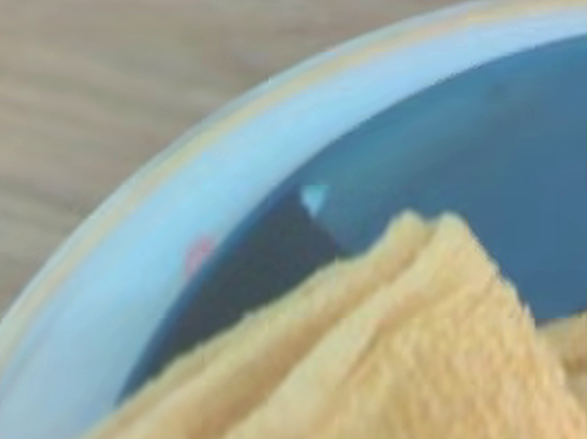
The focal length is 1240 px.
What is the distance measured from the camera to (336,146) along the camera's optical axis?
20.1 cm

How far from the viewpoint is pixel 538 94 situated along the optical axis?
0.681ft

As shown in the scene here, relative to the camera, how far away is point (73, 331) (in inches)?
7.66

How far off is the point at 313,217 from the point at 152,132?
41mm

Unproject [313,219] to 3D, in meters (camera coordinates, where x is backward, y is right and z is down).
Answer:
(-0.197, 0.003, 0.000)

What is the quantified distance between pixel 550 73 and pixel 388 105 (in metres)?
0.027

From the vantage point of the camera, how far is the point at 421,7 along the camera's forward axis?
23.5cm

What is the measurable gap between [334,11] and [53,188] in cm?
6.1

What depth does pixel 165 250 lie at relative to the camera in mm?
198

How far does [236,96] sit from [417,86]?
37 millimetres

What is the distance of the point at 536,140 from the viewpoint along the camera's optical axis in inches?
8.17

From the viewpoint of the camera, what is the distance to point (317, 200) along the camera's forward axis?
0.198m

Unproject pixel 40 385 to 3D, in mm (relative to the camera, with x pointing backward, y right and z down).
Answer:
(-192, -40, 26)

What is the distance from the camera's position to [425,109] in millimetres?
204

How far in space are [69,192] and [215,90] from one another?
0.032m

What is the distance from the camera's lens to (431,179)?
0.664ft

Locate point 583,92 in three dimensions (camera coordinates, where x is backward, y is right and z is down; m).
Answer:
(-0.210, 0.047, -0.021)
